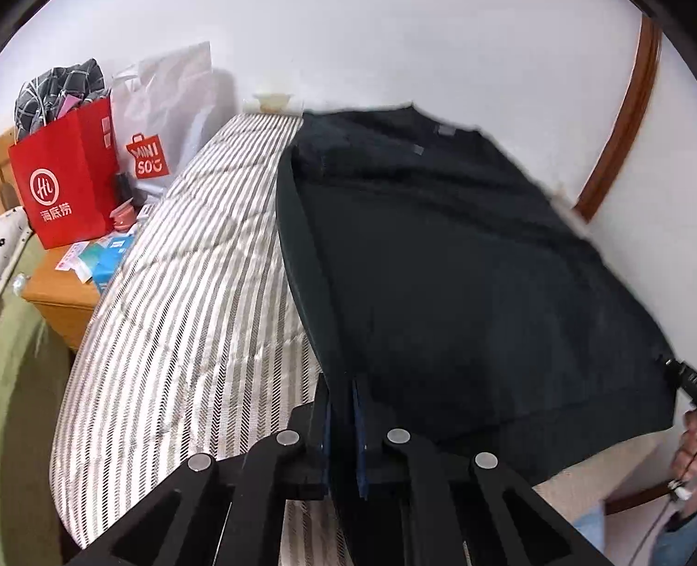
Input: What depth would a depth sensor at the camera report for the point at [392, 306]?
Output: 19.3 centimeters
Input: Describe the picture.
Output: A gripper is in front of a bed with a striped cover and a large dark cloth spread over it, beside a small table holding a red bag and a white bag, while another gripper holds the cloth at the right.
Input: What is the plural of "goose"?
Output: Geese
Input: From the viewpoint of this shot, is the striped bed at [183, 289] under 40 centimeters away? True or false?
Output: True
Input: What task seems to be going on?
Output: Someone seems to be spreading or folding a large dark cloth on a bed using hand-held grippers.
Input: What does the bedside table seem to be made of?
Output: It seems to be made of wood.
